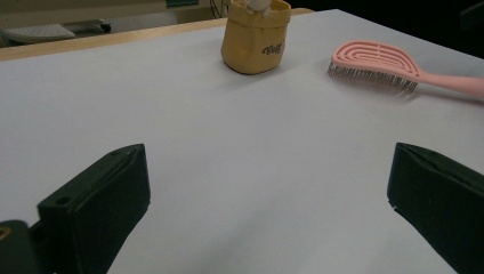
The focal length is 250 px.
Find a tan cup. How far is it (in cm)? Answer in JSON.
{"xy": [255, 37], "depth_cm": 29.0}
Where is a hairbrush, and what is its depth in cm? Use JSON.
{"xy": [377, 63], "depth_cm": 31.8}
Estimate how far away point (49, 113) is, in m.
0.227
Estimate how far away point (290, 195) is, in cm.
18.6
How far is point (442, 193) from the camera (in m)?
0.070
